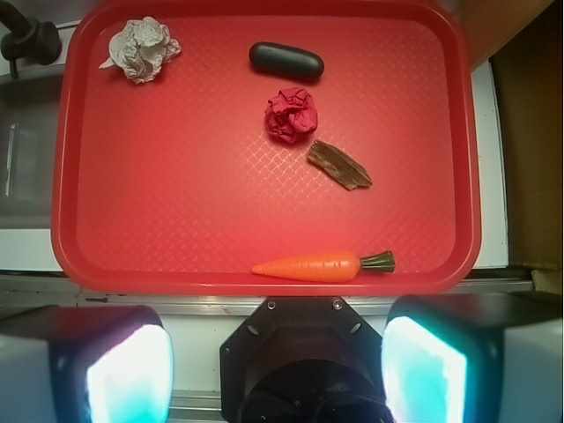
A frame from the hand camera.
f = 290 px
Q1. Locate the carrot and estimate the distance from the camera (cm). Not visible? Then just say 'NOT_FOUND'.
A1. column 313, row 264, 26.0cm

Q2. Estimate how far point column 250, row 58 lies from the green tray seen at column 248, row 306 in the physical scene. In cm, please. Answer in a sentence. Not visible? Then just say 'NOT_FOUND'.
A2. NOT_FOUND

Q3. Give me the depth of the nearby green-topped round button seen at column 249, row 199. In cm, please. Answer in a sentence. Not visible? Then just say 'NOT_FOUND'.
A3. NOT_FOUND

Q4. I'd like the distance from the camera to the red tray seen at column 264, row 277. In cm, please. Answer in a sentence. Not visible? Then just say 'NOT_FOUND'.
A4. It's roughly 27.4cm from the lens.

